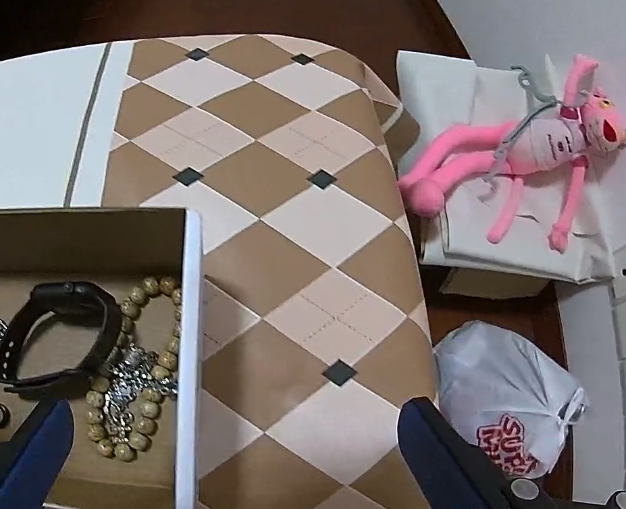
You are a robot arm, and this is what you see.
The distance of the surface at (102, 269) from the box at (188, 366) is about 9.8 centimeters.
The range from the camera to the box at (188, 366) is 13.3 centimeters.
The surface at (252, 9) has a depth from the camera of 102.2 centimeters.
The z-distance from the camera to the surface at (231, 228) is 23.5 centimeters.
